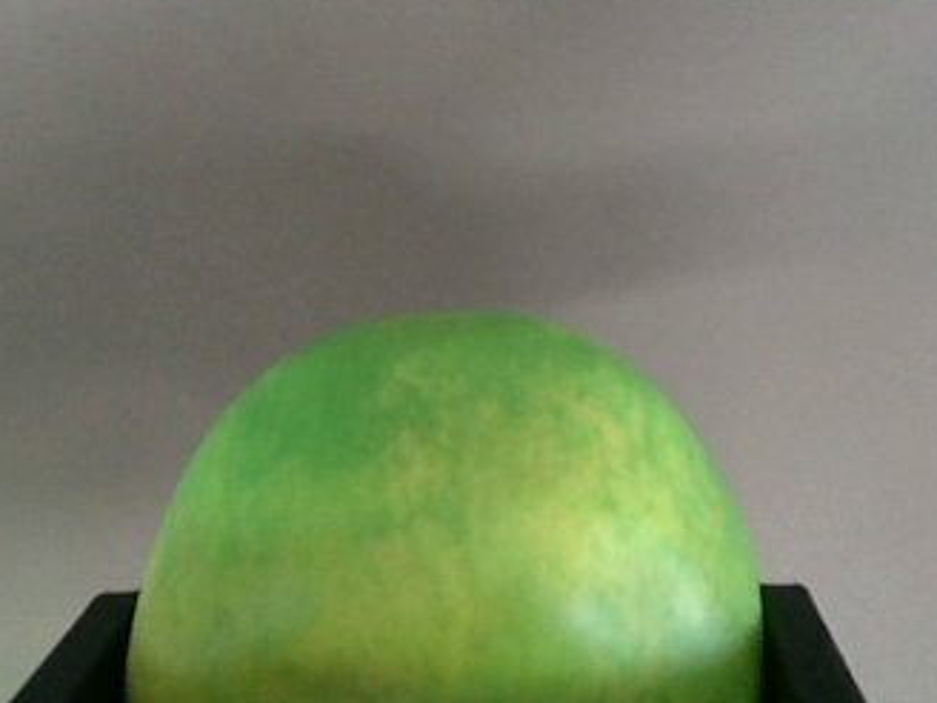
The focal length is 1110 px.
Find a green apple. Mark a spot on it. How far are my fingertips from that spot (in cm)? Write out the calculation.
Where the fingertips would meet: at (454, 615), depth ≈ 16.4 cm
Green apple: at (447, 652), depth ≈ 11.2 cm
Ahead = object depth − fingertip depth = 11.2 − 16.4 = -5.2 cm
Right of the fingertips ≈ 0.3 cm
Down from the fingertips ≈ -1.5 cm
Total distance = √(ahead² + right² + down²) = √((-5.2)² + 0.3² + (-1.5)²) = 5.4 cm
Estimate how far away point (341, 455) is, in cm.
12.1
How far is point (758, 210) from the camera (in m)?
0.294
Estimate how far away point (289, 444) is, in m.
0.125
